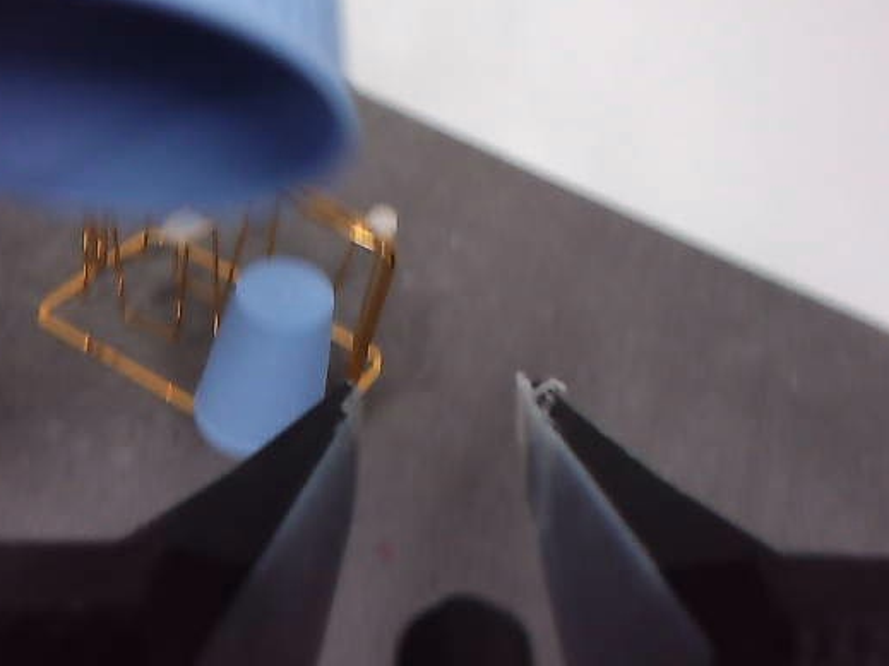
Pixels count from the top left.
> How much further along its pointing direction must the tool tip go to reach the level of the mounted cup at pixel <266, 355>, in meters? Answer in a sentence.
The approach depth from the fingertips to the mounted cup at pixel <266, 355> is about 0.266 m.
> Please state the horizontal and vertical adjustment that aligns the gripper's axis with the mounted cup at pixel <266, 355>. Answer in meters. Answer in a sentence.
To center the mounted cup at pixel <266, 355> on the tool axis, the gripper moves 0.104 m left and 0.137 m down.
